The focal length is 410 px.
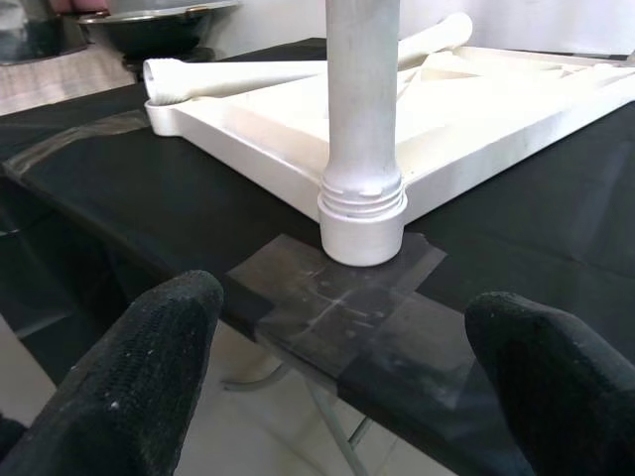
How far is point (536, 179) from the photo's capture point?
338mm

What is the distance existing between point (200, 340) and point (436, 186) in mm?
244

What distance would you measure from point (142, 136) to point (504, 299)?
49.2 cm

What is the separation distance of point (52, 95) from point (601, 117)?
1.25 m

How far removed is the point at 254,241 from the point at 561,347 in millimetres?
246

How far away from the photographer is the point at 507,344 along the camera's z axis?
0.274ft

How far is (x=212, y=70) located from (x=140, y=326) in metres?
0.45

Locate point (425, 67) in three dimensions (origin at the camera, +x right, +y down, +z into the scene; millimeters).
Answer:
(142, -225, 537)

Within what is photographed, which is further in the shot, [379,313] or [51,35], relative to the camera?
[51,35]

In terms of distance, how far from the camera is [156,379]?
65mm

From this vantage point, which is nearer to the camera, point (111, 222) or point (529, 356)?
point (529, 356)

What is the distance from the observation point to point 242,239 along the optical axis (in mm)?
299

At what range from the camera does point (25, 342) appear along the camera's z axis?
29.36 inches

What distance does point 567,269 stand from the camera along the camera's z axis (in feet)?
0.81

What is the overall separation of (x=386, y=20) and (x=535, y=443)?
0.18m

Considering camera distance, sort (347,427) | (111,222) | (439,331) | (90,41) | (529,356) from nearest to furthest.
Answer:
1. (529,356)
2. (439,331)
3. (111,222)
4. (347,427)
5. (90,41)

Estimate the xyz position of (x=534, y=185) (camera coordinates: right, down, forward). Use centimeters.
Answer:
(17.8, -4.2, 33.1)

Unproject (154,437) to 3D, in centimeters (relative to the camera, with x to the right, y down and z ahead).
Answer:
(-2.6, 3.2, 6.4)

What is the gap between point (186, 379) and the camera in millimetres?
77

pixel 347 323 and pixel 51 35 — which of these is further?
pixel 51 35

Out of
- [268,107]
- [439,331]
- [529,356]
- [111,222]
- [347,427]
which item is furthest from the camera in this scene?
[347,427]

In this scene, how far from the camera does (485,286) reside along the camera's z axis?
0.24 m

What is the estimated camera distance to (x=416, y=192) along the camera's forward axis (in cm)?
28.1
